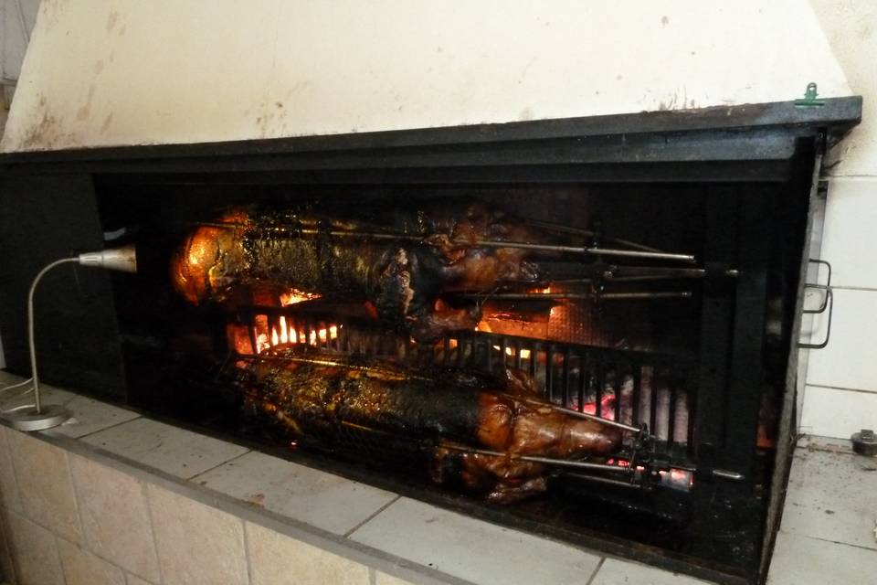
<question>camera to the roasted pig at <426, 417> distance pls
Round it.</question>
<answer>162 cm.</answer>
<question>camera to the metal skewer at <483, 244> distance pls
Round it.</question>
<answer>152 cm.</answer>
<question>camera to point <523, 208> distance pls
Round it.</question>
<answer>162 cm.</answer>
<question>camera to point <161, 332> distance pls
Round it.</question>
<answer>208 cm.</answer>
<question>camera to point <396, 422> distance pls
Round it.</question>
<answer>166 cm.</answer>
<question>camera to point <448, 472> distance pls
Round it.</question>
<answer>160 cm.</answer>
